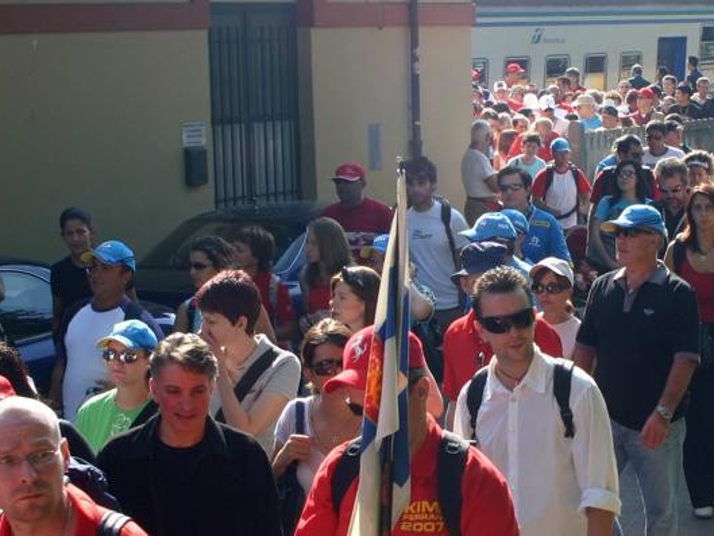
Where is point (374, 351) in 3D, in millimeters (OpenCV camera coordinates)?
(43, 204, 4016)

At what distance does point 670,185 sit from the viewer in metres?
11.6

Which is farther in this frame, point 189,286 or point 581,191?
point 581,191

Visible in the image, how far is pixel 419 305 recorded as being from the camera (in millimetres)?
8094

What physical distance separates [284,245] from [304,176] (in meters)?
5.61

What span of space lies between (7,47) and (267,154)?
12.2ft

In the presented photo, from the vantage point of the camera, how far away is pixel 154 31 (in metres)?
14.7

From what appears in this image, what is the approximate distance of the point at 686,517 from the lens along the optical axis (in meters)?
8.85

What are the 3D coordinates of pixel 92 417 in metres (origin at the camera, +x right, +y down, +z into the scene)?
(-0.98, 0.56, 6.14)

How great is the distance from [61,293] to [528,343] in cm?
445

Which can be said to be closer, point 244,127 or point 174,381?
point 174,381

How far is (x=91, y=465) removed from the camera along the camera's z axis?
16.3 feet

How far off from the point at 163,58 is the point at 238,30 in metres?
1.57

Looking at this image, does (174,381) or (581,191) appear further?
(581,191)

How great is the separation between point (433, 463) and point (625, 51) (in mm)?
36951

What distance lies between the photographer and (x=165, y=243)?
1213 cm

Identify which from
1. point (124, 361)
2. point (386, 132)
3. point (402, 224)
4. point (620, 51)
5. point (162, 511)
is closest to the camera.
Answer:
point (402, 224)

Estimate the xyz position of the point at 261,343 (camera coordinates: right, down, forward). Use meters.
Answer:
(-0.37, 0.29, 6.43)

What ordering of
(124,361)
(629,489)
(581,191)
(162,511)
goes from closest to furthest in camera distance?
(162,511), (124,361), (629,489), (581,191)

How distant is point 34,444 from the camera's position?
4050 mm

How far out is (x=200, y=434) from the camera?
507 cm

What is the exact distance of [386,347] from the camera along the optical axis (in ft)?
12.7

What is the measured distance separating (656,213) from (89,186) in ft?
26.3
